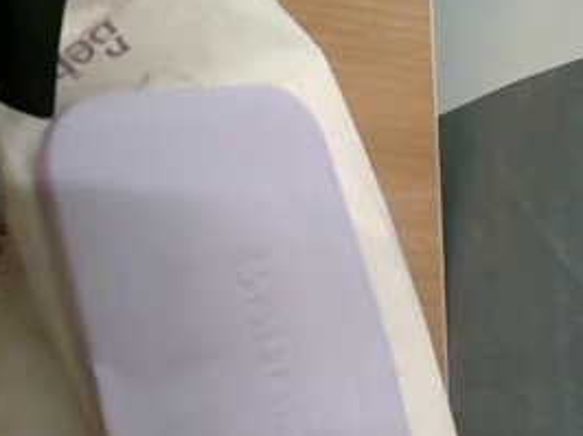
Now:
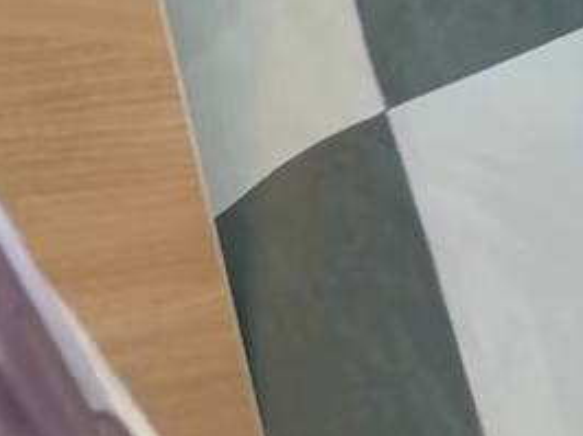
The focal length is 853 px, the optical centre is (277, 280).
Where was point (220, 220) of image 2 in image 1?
[443, 120]
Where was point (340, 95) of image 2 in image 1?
out of view
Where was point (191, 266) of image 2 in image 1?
[412, 160]
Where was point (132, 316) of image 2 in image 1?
hidden
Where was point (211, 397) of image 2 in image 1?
hidden
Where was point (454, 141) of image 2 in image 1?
out of view
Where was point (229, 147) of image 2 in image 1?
[469, 50]
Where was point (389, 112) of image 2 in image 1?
out of view
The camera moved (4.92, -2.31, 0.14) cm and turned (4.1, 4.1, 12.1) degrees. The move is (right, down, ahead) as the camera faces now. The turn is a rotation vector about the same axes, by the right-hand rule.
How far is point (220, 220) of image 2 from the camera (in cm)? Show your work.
In image 1: (443, 120)
Lens distortion: small
Without the rotation = (443, 120) rotated by (-4.1, -4.1, -12.1) degrees = (349, 159)
Disparity in x = 349 - 220 = 129 px
Pixels from centre = 349 - 277 = 72 px
Depth = (focal length * move right - pixels from centre * move ahead) / disparity = (853 * 4.92 - 72 * 0.14) / 129 = (4196.76 - 10.08) / 129 = 4186.68 / 129 = 32.5 cm
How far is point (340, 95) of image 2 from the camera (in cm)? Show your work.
In image 1: out of view, so can't triangulate
Depth: about 28.2 cm
